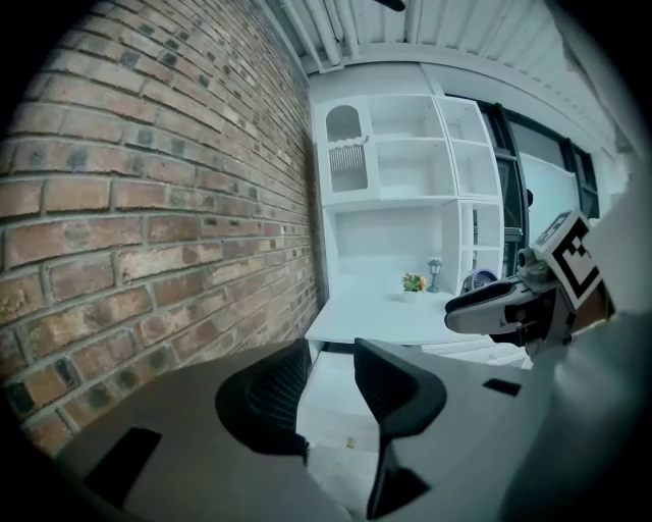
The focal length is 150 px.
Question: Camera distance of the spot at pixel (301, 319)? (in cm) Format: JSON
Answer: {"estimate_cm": 77.2}

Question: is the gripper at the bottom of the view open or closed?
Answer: the gripper is open, with a gap between its two black fingers.

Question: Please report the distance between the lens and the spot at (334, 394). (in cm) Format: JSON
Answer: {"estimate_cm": 41.4}

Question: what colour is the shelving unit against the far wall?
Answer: the shelving unit is white.

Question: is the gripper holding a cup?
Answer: no, there's no cup between the gripper's fingers.

